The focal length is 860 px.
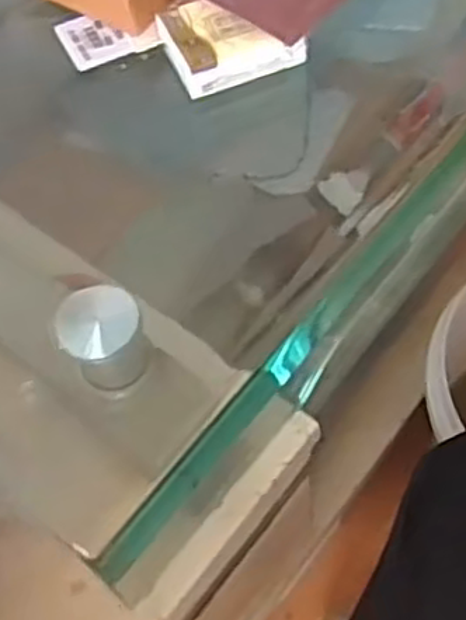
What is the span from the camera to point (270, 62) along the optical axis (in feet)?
1.630

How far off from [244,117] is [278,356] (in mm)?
384

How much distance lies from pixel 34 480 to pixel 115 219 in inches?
14.54

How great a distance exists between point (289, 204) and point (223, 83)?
0.286m

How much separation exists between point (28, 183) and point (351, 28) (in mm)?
360

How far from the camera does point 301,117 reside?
806 mm

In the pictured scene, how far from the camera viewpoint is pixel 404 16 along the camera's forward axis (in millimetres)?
855

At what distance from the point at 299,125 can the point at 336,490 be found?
0.344 m

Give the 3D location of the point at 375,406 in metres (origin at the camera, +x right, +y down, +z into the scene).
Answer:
(0.139, 0.093, 0.827)

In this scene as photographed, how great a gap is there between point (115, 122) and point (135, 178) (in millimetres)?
58

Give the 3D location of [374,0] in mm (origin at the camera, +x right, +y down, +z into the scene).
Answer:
(145, -318, 869)

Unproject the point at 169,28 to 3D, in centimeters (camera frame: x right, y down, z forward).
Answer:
(-3.7, -16.4, 50.1)

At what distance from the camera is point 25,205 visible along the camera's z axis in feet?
2.756

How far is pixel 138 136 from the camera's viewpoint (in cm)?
83.2

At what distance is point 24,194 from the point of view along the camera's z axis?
0.841 m

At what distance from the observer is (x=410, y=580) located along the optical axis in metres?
0.482

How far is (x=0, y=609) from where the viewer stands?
50.1 centimetres

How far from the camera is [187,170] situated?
2.692ft
